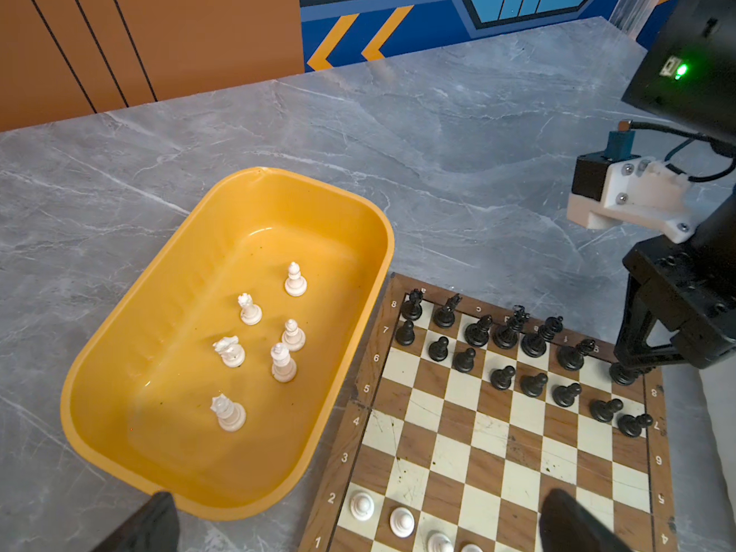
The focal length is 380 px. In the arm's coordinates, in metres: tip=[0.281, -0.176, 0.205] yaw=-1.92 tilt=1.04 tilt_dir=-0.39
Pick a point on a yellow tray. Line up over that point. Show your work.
Yellow tray: at (146, 378)
Spot straight below the gripper: (340, 540)
Offset right in the image ≈ -0.154 m
Offset up in the image ≈ 0.105 m
Image right, in the arm's axes = (cos(yaw), sin(yaw)) = (cos(-1.92), sin(-1.92)) = (-0.342, -0.940)
Image up, in the arm's axes = (-sin(yaw), cos(yaw)) = (0.940, -0.342)
Move = offset right * image right + offset up * image up = -0.154 * (-0.342, -0.940) + 0.105 * (0.940, -0.342) = (0.151, 0.109) m
Goal = tip + move = (0.281, -0.176) + (0.151, 0.109) = (0.432, -0.067) m
Distance to move = sqrt(0.151^2 + 0.109^2) = 0.186 m
Already lined up (within 0.02 m)? 0.186 >= 0.02, so no
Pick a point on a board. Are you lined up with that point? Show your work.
Board: at (458, 450)
Spot straight below the gripper: (340, 540)
Offset right in the image ≈ 0.086 m
Offset up in the image ≈ 0.051 m
Image right, in the arm's axes = (cos(yaw), sin(yaw)) = (cos(-1.92), sin(-1.92)) = (-0.342, -0.940)
Image up, in the arm's axes = (-sin(yaw), cos(yaw)) = (0.940, -0.342)
Move = offset right * image right + offset up * image up = 0.086 * (-0.342, -0.940) + 0.051 * (0.940, -0.342) = (0.019, -0.098) m
Goal = tip + move = (0.281, -0.176) + (0.019, -0.098) = (0.300, -0.274) m
Distance to move = sqrt(0.019^2 + (-0.098)^2) = 0.100 m
Lined up (within 0.02 m)? 0.100 >= 0.02, so no
